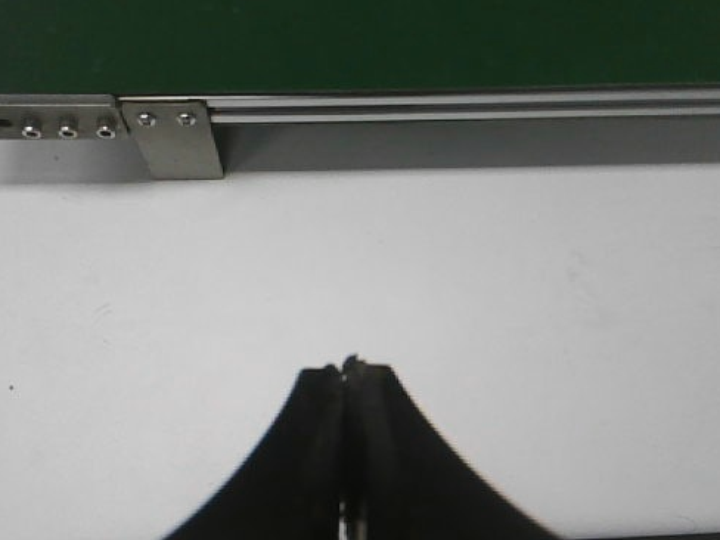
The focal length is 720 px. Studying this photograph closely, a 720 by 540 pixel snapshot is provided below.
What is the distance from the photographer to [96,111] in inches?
10.98

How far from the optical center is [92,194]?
1.117ft

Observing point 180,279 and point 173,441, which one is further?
point 180,279

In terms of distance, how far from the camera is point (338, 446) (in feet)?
0.346

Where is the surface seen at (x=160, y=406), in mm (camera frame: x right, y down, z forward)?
(-86, 59, 312)

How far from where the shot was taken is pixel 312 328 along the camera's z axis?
1.074 feet

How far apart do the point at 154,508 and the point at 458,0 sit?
0.246m

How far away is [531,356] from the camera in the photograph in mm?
329

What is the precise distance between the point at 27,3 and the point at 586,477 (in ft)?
1.000

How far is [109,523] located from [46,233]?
5.22 inches

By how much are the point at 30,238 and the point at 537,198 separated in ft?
0.790

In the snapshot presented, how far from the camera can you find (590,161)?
362 mm

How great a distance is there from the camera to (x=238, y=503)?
0.078m

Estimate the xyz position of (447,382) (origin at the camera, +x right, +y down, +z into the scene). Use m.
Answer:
(0.039, 0.050, 0.323)

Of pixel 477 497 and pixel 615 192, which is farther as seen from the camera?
pixel 615 192

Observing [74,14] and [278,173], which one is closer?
[74,14]

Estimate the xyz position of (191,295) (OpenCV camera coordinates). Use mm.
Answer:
(-77, 12, 329)

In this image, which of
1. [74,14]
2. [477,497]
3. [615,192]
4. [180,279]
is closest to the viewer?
[477,497]

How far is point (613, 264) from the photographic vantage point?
0.345m

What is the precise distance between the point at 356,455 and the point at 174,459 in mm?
215

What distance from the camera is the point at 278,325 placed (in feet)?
1.072

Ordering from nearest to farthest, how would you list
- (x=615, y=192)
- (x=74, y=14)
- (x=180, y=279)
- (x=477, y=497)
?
(x=477, y=497) < (x=74, y=14) < (x=180, y=279) < (x=615, y=192)

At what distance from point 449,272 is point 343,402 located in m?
0.224
